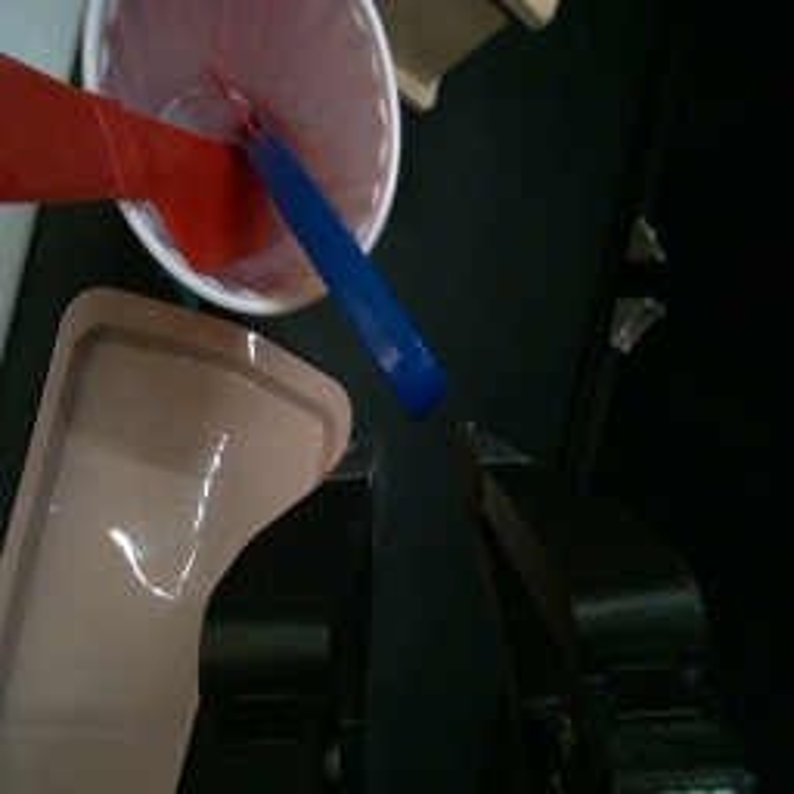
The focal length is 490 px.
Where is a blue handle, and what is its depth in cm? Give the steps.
Location: (345, 277)
Opposite edges: (325, 281), (364, 256)
Span in pixels = sqrt((364 - 325)^2 + (281 - 256)^2) = 46 px
True span: about 1.2 cm
Distance from the camera = focal length * true span / span in pixels = 490 * 1.2 / 46 = 12.8 cm
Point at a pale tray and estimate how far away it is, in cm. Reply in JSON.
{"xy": [175, 469], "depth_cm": 24.2}
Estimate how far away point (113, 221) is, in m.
0.221
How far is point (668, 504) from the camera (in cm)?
30.4
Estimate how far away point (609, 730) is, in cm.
6.8
